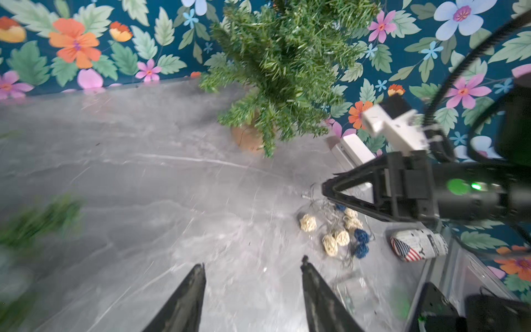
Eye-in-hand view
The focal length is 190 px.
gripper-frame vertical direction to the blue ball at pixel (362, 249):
down
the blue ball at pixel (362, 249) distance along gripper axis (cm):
20.9
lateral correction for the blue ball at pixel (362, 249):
right
